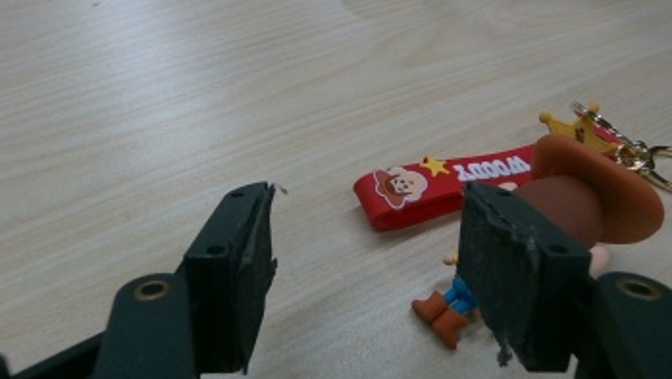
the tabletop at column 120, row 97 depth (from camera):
19.1 cm.
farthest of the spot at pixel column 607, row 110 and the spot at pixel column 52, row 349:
The spot at pixel column 607, row 110.
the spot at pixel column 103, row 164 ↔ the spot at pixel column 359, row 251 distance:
10.6 cm.
